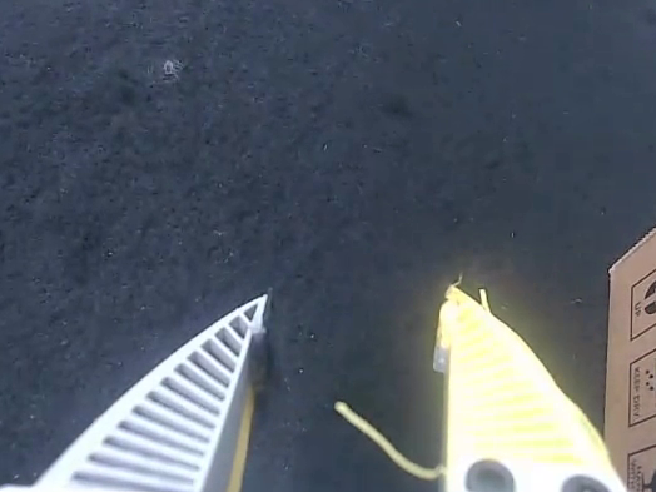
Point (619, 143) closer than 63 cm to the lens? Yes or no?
yes
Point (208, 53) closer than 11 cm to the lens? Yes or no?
no
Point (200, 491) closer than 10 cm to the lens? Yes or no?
yes
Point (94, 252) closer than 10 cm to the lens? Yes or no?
no
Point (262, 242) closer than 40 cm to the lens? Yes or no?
yes
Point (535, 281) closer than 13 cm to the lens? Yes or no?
no
